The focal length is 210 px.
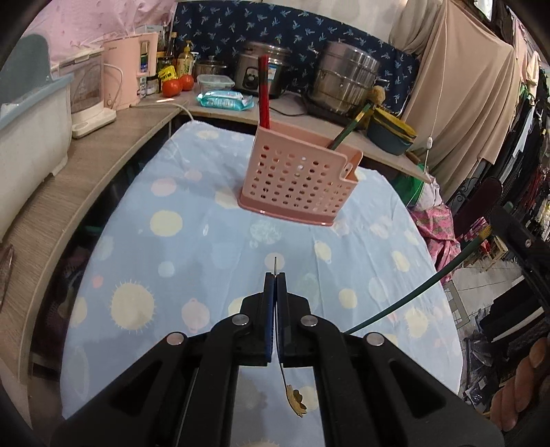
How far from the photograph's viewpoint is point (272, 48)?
26.57 inches

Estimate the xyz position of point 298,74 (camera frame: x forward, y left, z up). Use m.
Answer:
(0.999, -0.130, 0.857)

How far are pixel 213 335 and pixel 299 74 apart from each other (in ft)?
4.277

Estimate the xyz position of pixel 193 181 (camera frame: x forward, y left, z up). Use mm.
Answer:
(369, 154, 78)

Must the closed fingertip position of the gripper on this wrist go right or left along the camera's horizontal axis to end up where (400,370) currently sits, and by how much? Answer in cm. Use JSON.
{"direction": "right", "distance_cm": 4.1}

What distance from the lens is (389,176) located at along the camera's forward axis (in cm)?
90.8

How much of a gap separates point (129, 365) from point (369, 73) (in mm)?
1090

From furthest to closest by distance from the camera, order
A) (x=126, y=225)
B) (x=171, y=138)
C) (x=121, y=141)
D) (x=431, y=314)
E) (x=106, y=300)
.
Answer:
(x=171, y=138) > (x=121, y=141) > (x=431, y=314) > (x=126, y=225) > (x=106, y=300)

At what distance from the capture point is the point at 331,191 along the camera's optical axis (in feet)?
1.125

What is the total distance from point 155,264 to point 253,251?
14.4 cm

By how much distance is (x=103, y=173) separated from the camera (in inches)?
10.60

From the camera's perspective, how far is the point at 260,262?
0.302m

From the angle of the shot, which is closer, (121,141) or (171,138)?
(121,141)

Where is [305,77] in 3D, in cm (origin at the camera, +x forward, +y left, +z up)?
(101.4, -17.1, 84.9)

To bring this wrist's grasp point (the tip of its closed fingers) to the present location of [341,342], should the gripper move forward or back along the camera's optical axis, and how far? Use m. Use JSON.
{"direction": "back", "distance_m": 0.067}

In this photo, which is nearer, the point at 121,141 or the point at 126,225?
the point at 126,225

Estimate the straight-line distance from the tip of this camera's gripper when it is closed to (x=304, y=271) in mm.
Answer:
191

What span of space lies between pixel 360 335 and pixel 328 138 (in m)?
0.319

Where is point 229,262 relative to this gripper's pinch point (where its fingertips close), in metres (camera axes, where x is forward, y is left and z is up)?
(0.157, 0.064, -0.020)

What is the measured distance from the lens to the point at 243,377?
0.626ft

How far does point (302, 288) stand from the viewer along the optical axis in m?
0.292

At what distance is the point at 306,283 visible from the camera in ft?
0.982

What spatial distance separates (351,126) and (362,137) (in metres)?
0.636

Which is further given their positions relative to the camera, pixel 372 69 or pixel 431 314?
pixel 372 69

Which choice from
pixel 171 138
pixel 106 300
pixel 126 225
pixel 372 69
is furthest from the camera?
pixel 372 69

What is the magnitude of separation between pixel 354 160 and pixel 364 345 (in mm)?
355

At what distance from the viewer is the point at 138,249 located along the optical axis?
0.830 ft
